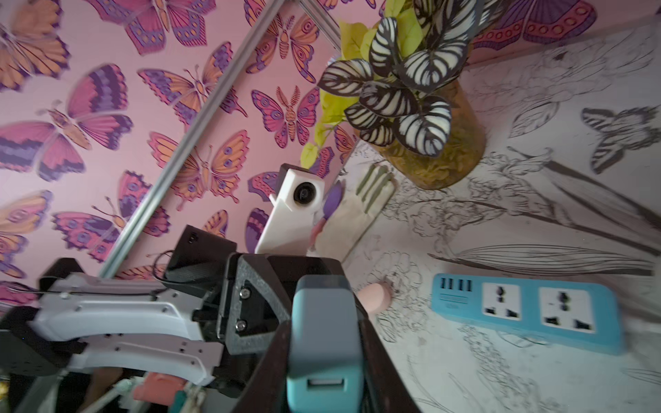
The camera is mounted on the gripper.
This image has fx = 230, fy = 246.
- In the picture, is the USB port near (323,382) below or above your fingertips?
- below
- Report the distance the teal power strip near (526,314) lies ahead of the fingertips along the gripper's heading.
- 9.9 cm
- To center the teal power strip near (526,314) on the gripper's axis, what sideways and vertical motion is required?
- right: 19.9 cm, then down: 10.8 cm
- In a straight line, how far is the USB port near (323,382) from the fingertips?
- 2.1 cm
